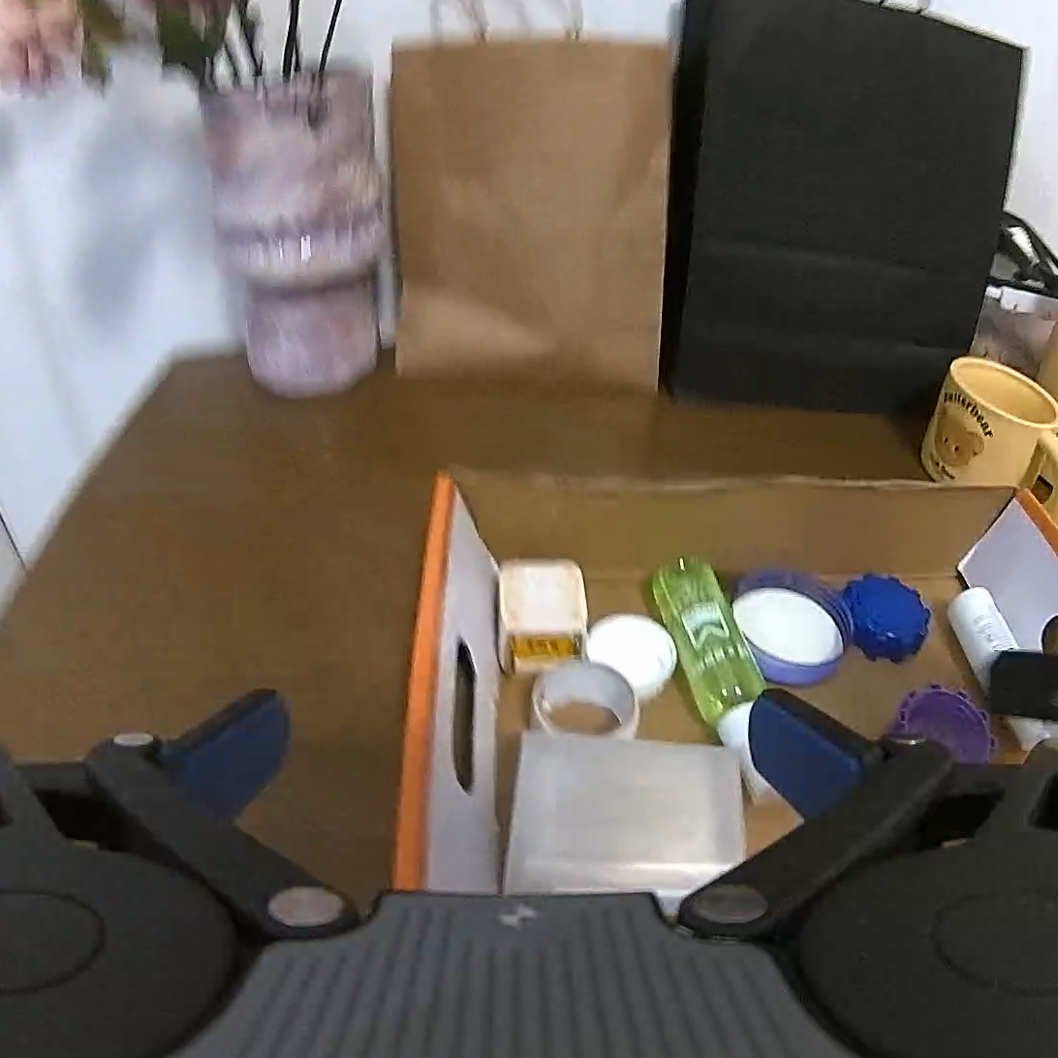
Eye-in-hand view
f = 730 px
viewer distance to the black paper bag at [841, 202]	44.3 cm.
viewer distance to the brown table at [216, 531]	41.5 cm.
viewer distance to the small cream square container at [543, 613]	32.3 cm.
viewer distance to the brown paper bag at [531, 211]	49.8 cm.
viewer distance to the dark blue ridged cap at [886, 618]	34.1 cm.
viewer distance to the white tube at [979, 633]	32.3 cm.
